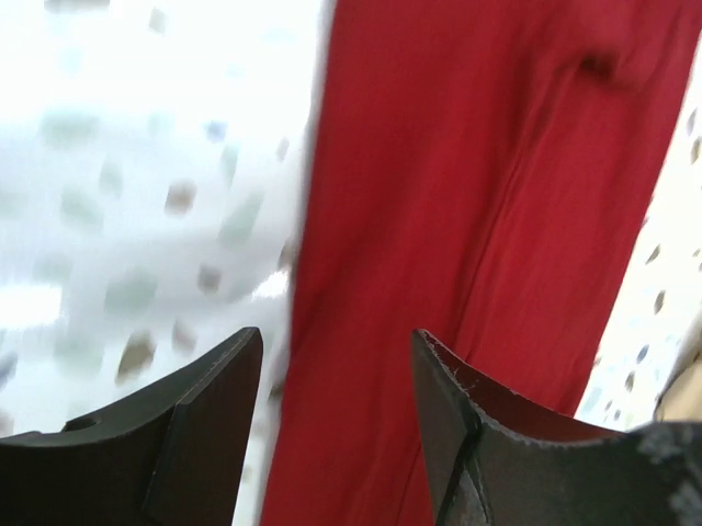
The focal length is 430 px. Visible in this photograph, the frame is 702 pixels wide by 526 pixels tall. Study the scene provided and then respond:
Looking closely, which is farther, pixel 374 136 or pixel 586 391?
pixel 586 391

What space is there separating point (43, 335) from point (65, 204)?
5.1 cm

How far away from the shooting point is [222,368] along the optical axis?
10.3 centimetres

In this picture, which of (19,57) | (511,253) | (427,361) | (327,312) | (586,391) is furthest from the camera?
(586,391)

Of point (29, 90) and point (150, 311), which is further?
point (150, 311)

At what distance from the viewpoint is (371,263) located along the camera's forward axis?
20.5 centimetres

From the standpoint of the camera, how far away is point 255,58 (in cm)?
16.6

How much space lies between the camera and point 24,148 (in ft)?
0.465

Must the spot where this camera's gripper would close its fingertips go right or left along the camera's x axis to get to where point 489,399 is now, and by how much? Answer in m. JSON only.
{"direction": "right", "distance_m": 0.034}

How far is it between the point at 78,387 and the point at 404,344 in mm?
148

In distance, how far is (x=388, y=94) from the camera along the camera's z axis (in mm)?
188

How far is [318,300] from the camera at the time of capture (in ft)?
0.656

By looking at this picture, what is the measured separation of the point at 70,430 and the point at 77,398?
12.7 cm

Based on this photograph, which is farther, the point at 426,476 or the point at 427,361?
the point at 426,476

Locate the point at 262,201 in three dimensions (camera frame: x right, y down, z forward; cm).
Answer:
(-4.1, -2.8, 18.2)

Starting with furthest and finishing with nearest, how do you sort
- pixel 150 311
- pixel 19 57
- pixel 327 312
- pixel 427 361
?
pixel 327 312, pixel 150 311, pixel 19 57, pixel 427 361

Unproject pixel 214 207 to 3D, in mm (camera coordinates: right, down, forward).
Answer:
(-58, -24, 174)

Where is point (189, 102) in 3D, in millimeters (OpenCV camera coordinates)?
(-64, -62, 160)

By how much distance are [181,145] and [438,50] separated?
0.119 m

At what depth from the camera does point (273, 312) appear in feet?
0.647

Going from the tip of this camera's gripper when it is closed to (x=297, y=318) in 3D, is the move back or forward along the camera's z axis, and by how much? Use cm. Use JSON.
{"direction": "forward", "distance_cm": 5.1}

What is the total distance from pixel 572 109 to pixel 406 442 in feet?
0.690

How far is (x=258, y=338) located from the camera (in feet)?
0.460

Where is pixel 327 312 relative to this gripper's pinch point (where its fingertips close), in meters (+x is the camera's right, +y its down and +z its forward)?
(-0.006, -0.003, 0.054)

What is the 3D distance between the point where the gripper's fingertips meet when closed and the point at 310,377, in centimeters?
6.7

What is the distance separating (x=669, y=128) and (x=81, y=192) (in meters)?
0.339

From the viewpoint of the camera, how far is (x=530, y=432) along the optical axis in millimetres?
64
